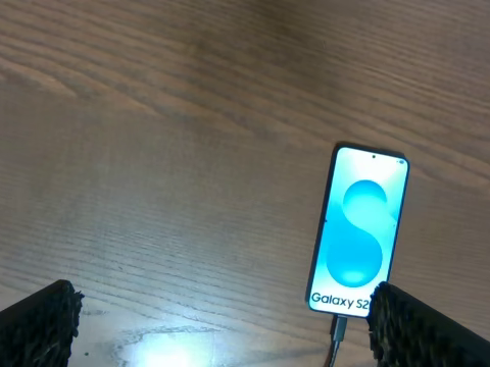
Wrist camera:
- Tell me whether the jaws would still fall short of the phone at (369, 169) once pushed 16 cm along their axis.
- yes
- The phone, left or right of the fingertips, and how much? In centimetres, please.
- right by 13.2 cm
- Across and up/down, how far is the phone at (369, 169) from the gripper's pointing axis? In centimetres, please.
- right by 13.2 cm, down by 5.1 cm
